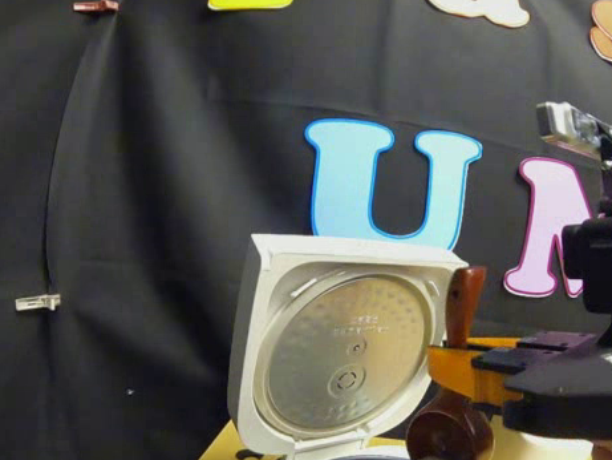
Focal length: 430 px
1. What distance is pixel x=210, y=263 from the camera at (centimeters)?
78.2 cm
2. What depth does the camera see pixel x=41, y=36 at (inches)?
25.7 in
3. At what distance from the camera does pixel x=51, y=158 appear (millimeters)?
742 mm
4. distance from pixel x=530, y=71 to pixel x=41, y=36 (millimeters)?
984 mm
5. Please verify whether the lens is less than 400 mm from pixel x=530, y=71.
no
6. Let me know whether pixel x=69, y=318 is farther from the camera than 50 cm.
yes
